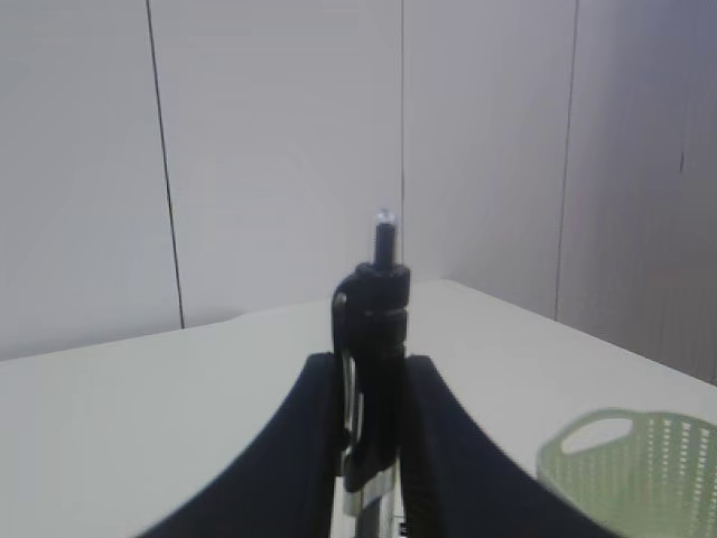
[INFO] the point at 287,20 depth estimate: 32.9 inches
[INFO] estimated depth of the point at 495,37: 40.1 inches
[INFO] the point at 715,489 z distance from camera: 15.2 inches
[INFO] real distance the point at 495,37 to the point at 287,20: 15.9 inches
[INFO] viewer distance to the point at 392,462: 4.6 inches
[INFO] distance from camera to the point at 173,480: 19.1 inches
